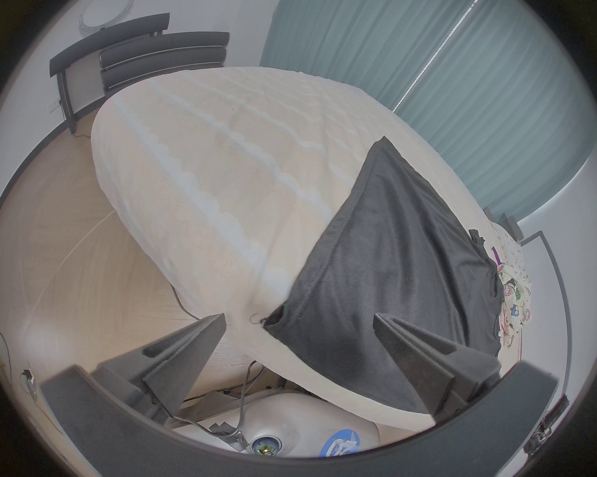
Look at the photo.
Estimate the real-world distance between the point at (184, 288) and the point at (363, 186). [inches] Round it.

Roughly 9 inches.

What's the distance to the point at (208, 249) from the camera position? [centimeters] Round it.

Depth: 11 centimeters.

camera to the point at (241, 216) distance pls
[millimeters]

120 millimeters or so.

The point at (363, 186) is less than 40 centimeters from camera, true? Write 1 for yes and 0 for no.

1

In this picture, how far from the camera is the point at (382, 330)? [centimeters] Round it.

Approximately 8 centimeters.

